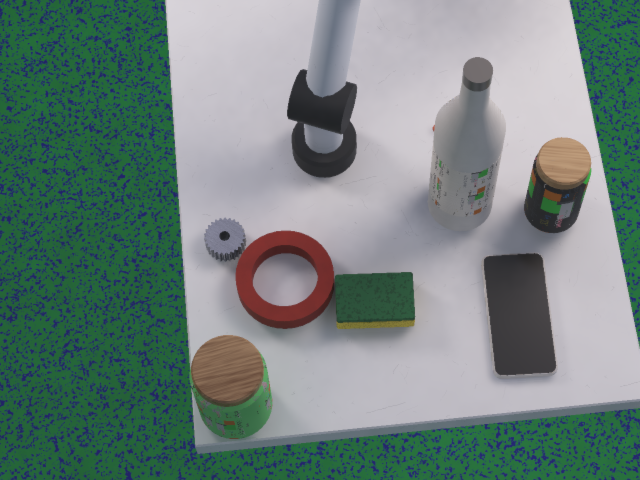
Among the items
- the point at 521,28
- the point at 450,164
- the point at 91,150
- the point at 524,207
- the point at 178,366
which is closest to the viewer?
the point at 450,164

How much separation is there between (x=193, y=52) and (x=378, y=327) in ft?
1.42

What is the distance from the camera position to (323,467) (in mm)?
2571

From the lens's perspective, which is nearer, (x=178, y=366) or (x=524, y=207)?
(x=524, y=207)

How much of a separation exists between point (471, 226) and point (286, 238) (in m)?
0.22

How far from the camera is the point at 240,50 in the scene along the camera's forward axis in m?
1.85

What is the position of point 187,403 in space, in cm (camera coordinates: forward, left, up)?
(262.6, 23.4, -28.9)

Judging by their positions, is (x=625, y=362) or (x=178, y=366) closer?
(x=625, y=362)

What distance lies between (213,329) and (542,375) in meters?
0.38

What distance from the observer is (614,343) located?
66.08 inches

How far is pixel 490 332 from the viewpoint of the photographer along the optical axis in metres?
1.68

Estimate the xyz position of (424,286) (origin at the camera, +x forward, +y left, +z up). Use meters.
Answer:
(1.713, -0.120, -0.054)

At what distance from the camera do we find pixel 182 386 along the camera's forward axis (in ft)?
8.66

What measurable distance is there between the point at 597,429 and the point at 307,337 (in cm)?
104.8

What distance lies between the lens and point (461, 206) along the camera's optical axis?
66.16 inches

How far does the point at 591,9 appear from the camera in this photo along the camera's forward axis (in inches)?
115.87

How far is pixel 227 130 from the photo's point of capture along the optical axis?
1804 millimetres
